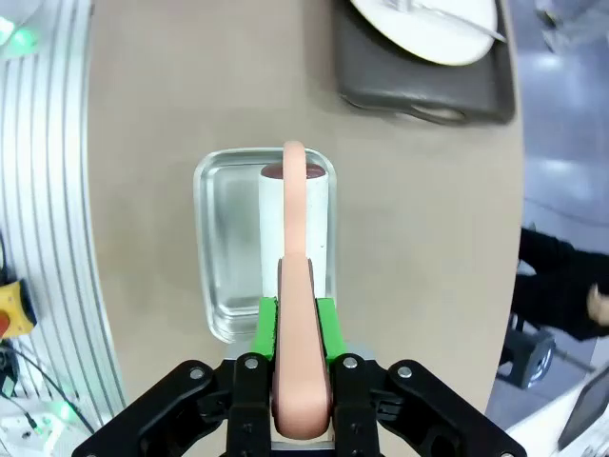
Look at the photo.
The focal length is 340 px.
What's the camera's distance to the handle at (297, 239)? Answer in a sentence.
Relative to the camera, the handle at (297, 239) sits at a depth of 0.163 metres.
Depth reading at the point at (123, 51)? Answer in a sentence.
From the viewpoint of this photo, the point at (123, 51) is 0.290 metres away.
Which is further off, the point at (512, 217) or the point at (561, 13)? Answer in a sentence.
Of the pair the point at (512, 217) and the point at (561, 13), the one farther out is the point at (561, 13).
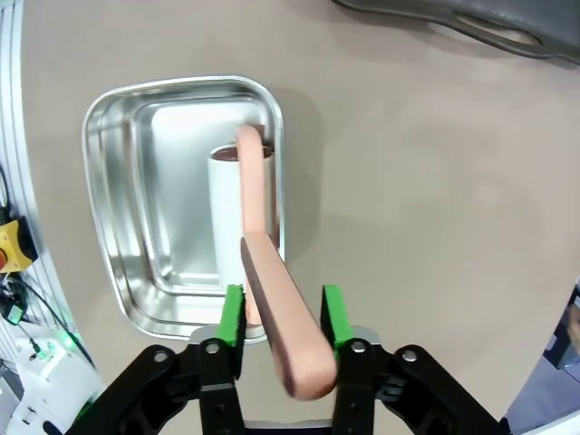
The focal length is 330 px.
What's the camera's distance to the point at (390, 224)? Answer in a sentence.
Relative to the camera, the point at (390, 224) sits at a depth of 0.257 metres.
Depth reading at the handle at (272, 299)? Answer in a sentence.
From the viewpoint of this photo, the handle at (272, 299) is 0.125 metres away.
